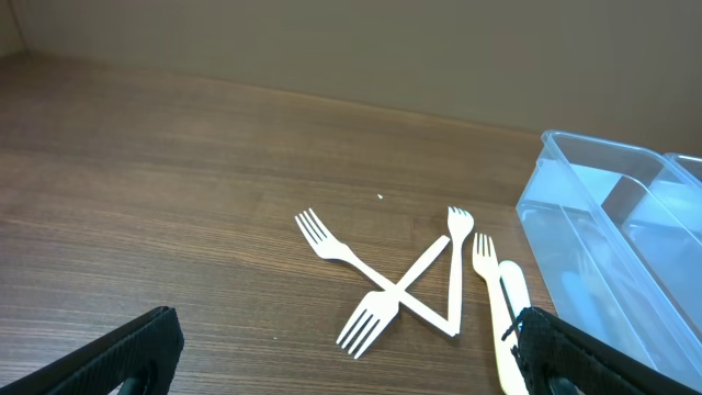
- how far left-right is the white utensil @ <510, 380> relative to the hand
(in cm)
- right 11.3 centimetres
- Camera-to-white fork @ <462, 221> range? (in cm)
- around 37.6 centimetres
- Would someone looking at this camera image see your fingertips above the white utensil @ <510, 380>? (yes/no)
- yes
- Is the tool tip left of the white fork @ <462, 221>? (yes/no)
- yes
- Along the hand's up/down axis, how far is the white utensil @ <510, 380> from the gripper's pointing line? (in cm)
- down 15.3 centimetres
